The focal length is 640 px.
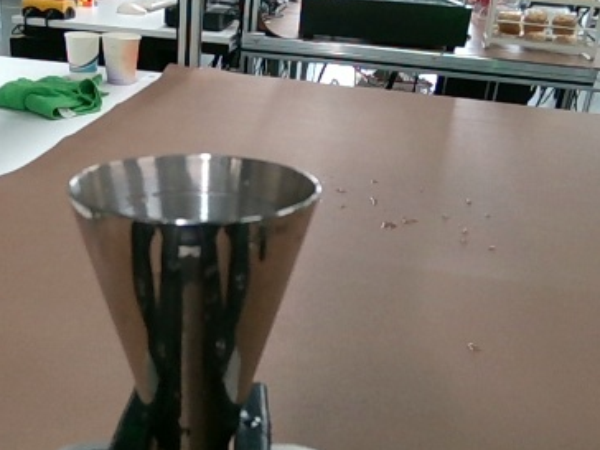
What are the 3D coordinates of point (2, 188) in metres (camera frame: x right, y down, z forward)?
(-0.313, -0.038, 0.644)

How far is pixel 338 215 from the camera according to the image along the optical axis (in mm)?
682

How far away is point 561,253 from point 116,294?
0.618 meters

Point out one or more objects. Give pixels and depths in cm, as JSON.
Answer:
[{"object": "jigger", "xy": [190, 292], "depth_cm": 10.2}]

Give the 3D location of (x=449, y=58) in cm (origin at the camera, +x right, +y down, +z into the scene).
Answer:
(40.9, -46.2, 179.5)

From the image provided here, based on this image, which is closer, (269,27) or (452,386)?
(452,386)

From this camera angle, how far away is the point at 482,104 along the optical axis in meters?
1.233

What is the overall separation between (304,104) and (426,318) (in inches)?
26.16

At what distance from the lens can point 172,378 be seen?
11.2 centimetres

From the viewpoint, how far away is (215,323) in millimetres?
106

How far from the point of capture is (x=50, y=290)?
1.576ft

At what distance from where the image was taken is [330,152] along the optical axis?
87.2cm

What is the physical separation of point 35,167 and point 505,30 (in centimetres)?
172.2

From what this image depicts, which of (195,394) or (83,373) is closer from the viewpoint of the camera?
(195,394)

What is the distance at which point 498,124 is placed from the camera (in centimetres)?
110.8

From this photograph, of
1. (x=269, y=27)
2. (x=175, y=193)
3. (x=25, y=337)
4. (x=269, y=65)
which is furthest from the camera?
(x=269, y=27)

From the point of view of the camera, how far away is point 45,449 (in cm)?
33.9

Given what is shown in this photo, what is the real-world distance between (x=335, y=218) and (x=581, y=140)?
58.6 cm
